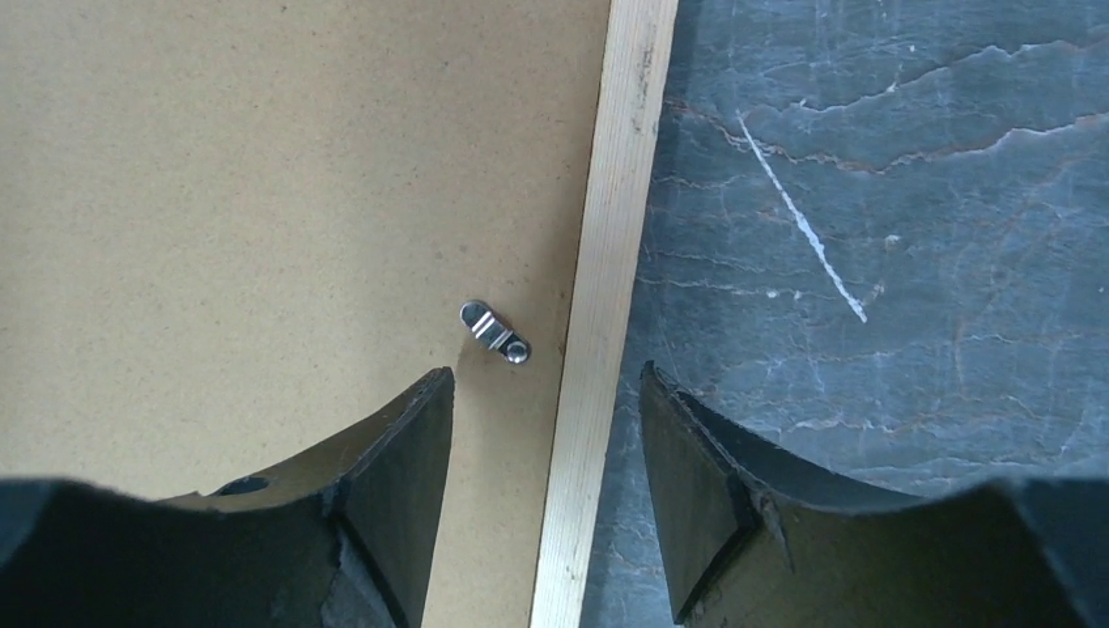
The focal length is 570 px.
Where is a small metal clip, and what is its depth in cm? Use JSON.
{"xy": [498, 339], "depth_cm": 16.3}
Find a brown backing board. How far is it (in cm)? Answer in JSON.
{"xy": [294, 166], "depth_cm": 15.5}
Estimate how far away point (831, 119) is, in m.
0.148
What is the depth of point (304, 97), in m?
0.151
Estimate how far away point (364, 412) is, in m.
0.170
